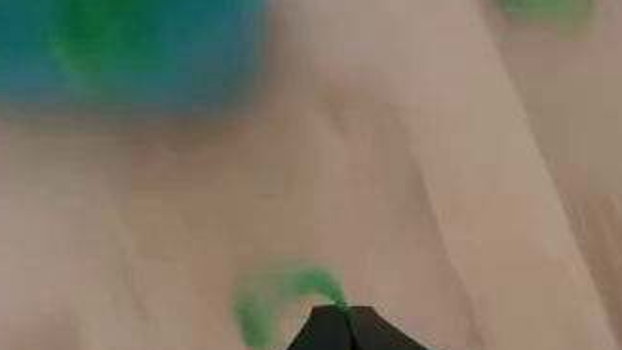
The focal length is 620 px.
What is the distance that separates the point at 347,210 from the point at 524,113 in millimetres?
82

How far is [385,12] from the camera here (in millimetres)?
280

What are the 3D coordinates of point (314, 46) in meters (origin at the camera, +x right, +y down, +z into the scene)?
(0.001, -0.055, 0.275)

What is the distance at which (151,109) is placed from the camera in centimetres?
26.6

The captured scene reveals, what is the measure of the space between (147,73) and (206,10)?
3.9cm

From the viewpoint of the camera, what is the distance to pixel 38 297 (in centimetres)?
23.1

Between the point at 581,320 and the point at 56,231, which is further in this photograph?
the point at 56,231

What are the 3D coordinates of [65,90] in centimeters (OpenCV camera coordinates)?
(-10.6, -3.6, 26.7)

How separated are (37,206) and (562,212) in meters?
0.207

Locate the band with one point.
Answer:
[282,293]

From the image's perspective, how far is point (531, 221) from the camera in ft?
0.763

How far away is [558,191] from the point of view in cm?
23.7

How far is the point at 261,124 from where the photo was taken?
259 mm

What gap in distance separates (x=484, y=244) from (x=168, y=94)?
144mm

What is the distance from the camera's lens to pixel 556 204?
0.770 feet

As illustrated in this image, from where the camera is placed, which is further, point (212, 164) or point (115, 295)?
point (212, 164)

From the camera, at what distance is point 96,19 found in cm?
27.9

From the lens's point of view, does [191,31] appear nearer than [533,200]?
No
